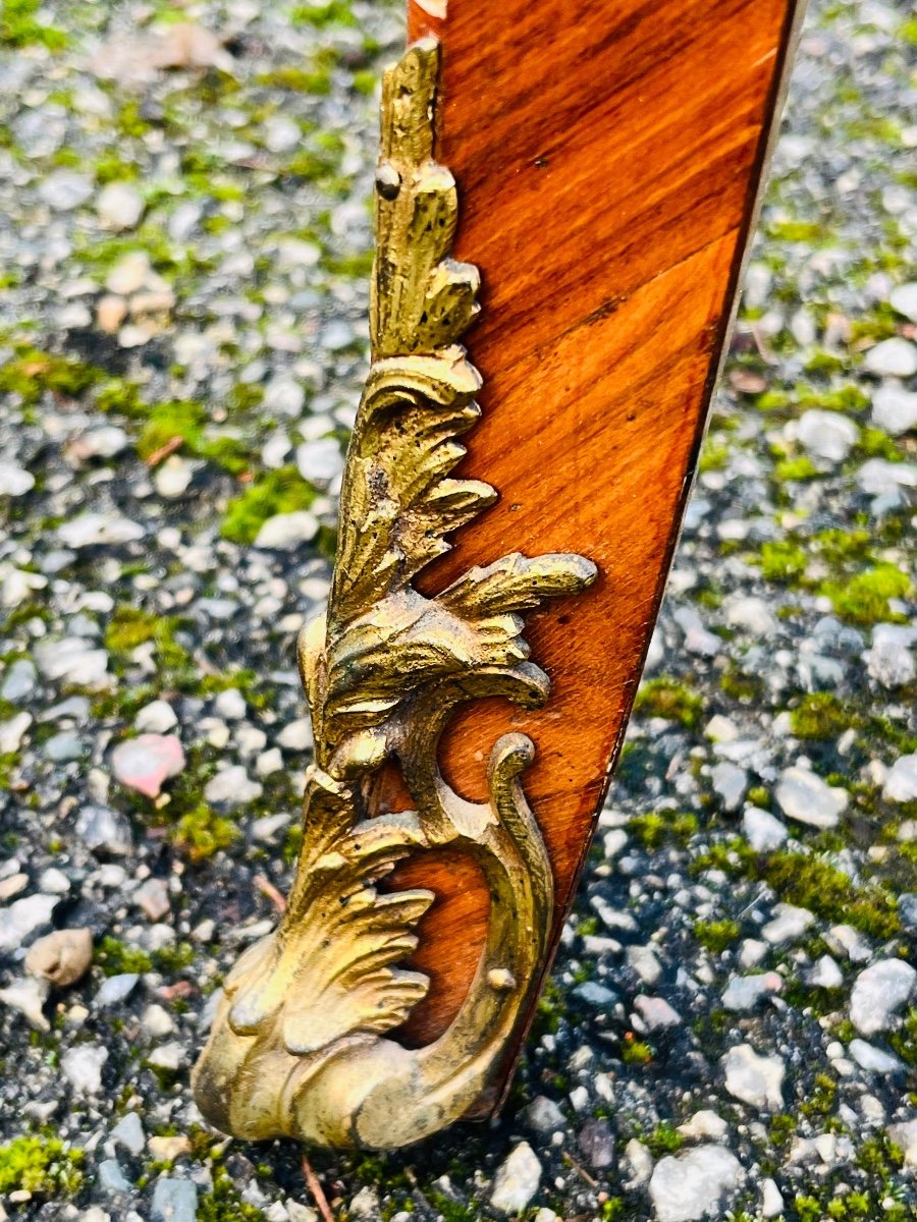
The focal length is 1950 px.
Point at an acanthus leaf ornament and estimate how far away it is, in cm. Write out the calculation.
Location: (399, 715)
Edges: (357, 1143), (434, 48)
Span in the image = √((434 − 357)² + (1143 − 48)²) = 1098 px
Real span ≈ 13.6 cm
Depth = focal length × real span / span in the image = 1950 × 13.6 / 1098 = 24.2 cm
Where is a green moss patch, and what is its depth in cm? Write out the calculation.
Location: (265, 503)
Edges: (222, 532), (304, 479)
Span in the image = √((304 − 222)² + (532 − 479)²) = 98 px
Real span ≈ 1.8 cm
Depth = focal length × real span / span in the image = 1950 × 1.8 / 98 = 35.8 cm
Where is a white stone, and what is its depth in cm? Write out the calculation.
Location: (98, 531)
Edges: (57, 532), (143, 530)
Span in the image = √((143 − 57)² + (532 − 530)²) = 86 px
Real span ≈ 1.5 cm
Depth = focal length × real span / span in the image = 1950 × 1.5 / 86 = 34.0 cm
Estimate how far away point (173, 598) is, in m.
0.341
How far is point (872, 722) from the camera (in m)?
0.321
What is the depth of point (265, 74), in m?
0.450
